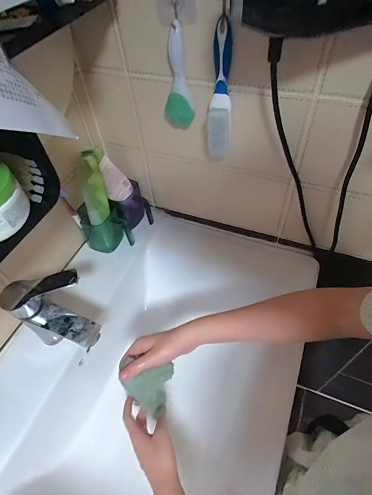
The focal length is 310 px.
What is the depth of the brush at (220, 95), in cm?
44.5
